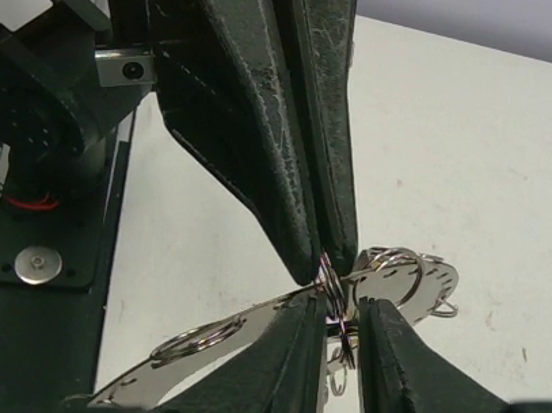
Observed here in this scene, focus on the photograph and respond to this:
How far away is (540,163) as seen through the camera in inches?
24.39

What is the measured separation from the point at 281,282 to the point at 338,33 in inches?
13.77

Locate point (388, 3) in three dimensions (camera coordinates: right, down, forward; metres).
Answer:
(0.131, -0.234, 0.679)

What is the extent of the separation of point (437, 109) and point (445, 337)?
0.261m

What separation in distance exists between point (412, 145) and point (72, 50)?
0.341 metres

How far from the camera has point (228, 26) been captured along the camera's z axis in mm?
132

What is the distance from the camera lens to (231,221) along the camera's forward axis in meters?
0.493

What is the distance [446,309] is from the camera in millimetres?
492

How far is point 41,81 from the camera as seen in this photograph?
34.5cm

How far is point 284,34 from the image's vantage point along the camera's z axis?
138 mm

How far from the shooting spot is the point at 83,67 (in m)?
0.362

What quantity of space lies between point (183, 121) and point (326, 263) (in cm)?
6.5

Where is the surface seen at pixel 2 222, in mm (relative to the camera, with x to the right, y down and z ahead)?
(-191, 12, 442)

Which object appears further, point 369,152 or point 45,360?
point 369,152

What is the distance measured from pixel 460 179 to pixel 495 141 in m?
0.080

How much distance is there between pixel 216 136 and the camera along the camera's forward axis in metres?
0.166

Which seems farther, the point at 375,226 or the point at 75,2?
the point at 375,226

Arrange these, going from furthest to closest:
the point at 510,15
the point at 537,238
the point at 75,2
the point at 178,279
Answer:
the point at 510,15 > the point at 537,238 > the point at 178,279 > the point at 75,2

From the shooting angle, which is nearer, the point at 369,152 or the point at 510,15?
the point at 369,152

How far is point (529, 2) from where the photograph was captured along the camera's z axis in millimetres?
667

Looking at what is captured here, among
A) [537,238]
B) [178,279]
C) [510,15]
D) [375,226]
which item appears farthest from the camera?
[510,15]

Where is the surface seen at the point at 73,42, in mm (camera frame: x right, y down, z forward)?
(-115, -94, 363)

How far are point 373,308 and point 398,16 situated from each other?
630 millimetres
